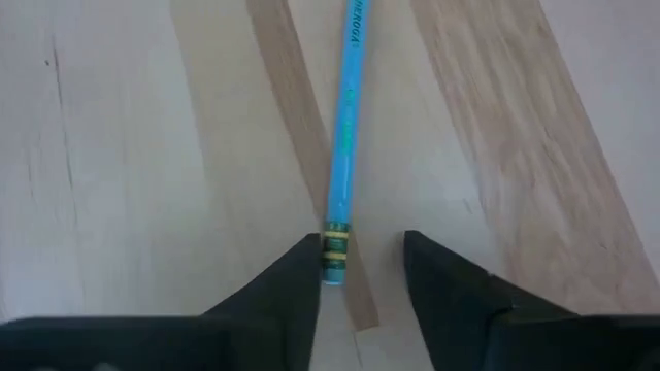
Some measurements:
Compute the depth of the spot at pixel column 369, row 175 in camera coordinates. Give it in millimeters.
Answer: 101 mm
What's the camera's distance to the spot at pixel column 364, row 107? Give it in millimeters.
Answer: 103 mm
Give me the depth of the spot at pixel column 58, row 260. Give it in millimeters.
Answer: 99 mm
